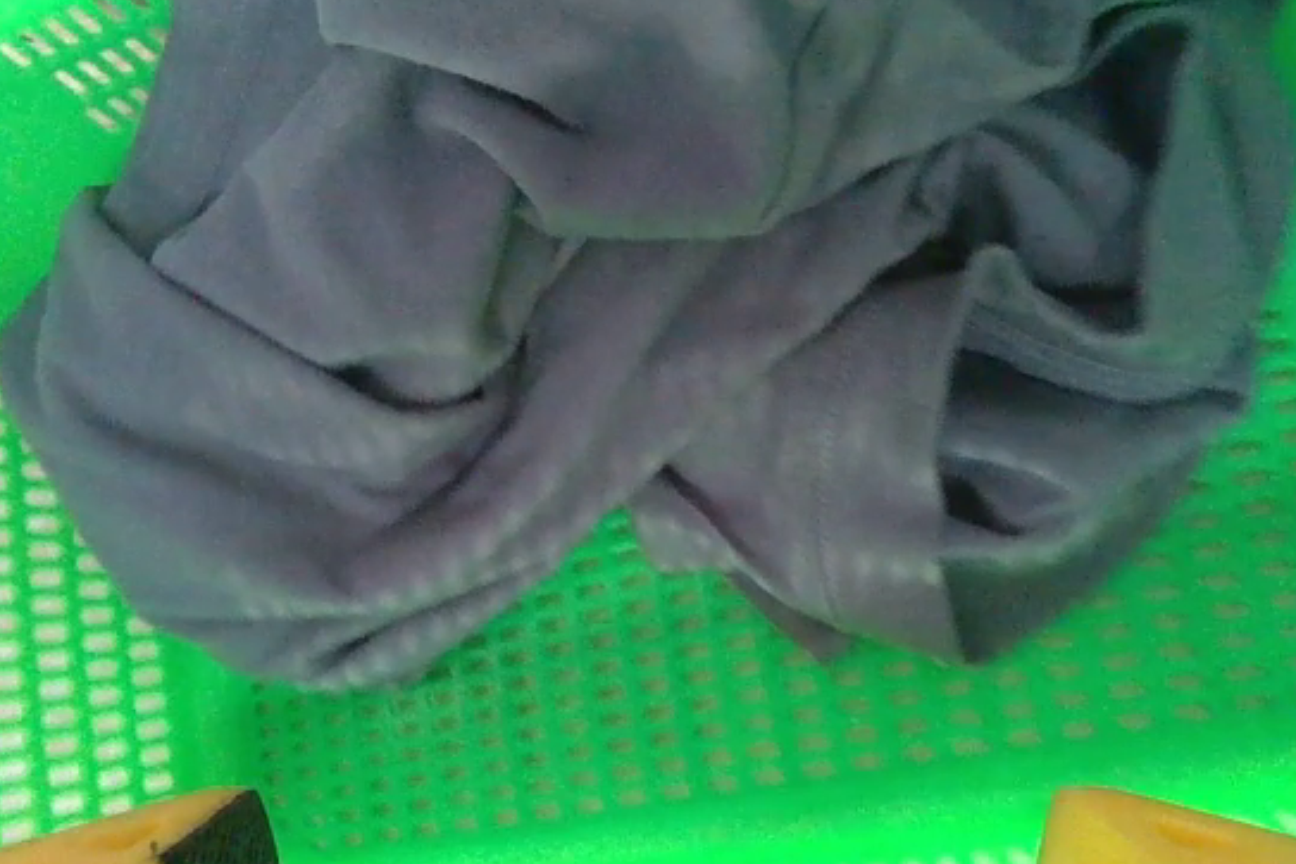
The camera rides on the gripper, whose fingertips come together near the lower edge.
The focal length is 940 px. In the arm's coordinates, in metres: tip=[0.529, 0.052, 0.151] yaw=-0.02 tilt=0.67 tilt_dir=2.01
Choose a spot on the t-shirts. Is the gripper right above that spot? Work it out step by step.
T-shirts: at (603, 305)
Where the gripper would land: (843, 706)
Gap right in the picture ≈ -0.040 m
Gap up in the picture ≈ 0.085 m
Picture right, in the arm's axes = (cos(yaw), sin(yaw)) = (cos(-0.02), sin(-0.02)) = (1.000, -0.020)
Picture up, in the arm's axes = (-sin(yaw), cos(yaw)) = (0.020, 1.000)
Move = gap right · picture right + gap up · picture up = -0.040 · (1.000, -0.020) + 0.085 · (0.020, 1.000) = (-0.038, 0.086) m
Goal = tip + move = (0.529, 0.052) + (-0.038, 0.086) = (0.491, 0.138) m
Distance to move = √((-0.038)² + 0.086²) = 0.094 m
Lined up (within 0.02 m)? 0.094 ≥ 0.02, so no
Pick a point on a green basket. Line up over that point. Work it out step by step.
Green basket: at (32, 615)
Where the gripper would land: (843, 706)
Gap right in the picture ≈ -0.194 m
Gap up in the picture ≈ 0.021 m
Picture right, in the arm's axes = (cos(yaw), sin(yaw)) = (cos(-0.02), sin(-0.02)) = (1.000, -0.020)
Picture up, in the arm's axes = (-sin(yaw), cos(yaw)) = (0.020, 1.000)
Move = gap right · picture right + gap up · picture up = -0.194 · (1.000, -0.020) + 0.021 · (0.020, 1.000) = (-0.194, 0.025) m
Goal = tip + move = (0.529, 0.052) + (-0.194, 0.025) = (0.335, 0.077) m
Distance to move = √((-0.194)² + 0.025²) = 0.196 m
Lined up already (within 0.02 m)? 0.196 ≥ 0.02, so no
